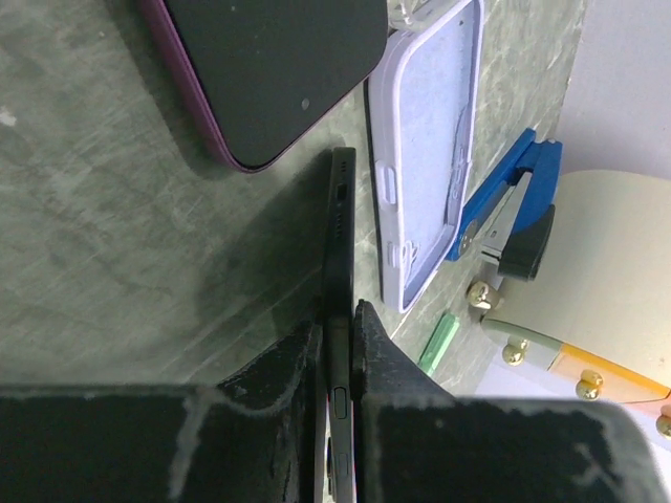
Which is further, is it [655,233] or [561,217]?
[561,217]

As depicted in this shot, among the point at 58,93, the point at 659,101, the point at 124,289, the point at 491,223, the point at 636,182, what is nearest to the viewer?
the point at 58,93

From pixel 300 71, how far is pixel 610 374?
361 millimetres

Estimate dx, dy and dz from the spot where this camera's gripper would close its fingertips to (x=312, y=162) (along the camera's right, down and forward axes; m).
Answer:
(-0.011, -0.048, 0.002)

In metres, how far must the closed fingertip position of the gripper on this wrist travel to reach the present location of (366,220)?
0.06

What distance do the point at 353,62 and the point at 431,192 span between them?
126 millimetres

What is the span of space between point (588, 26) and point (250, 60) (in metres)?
0.42

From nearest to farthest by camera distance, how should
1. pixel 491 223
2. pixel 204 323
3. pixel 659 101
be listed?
pixel 204 323 → pixel 491 223 → pixel 659 101

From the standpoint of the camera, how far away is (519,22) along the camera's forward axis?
10.24 inches

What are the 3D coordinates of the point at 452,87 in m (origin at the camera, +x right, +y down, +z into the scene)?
(0.056, -0.078, 0.212)

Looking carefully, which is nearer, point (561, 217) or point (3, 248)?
point (3, 248)

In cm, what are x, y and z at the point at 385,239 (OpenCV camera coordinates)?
(2.3, -0.5, 20.7)

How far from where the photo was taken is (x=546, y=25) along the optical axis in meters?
0.31

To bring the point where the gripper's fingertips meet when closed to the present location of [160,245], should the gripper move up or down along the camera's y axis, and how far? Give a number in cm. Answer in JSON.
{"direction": "up", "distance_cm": 2.0}

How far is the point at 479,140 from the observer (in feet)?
0.94

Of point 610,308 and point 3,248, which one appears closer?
point 3,248

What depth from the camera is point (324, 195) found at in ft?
0.54

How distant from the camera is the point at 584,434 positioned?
0.03 metres

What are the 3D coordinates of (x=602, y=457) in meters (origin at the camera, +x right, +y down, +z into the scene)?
(0.019, 0.014, 0.030)

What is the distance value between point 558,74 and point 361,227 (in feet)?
1.01

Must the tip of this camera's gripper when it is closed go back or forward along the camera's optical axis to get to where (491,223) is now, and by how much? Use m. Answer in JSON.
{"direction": "forward", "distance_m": 0.196}

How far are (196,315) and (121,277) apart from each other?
3.0cm

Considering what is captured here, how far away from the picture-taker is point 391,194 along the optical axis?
0.613ft

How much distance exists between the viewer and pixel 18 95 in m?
0.08

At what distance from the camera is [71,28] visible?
0.08m

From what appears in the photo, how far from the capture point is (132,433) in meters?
0.03
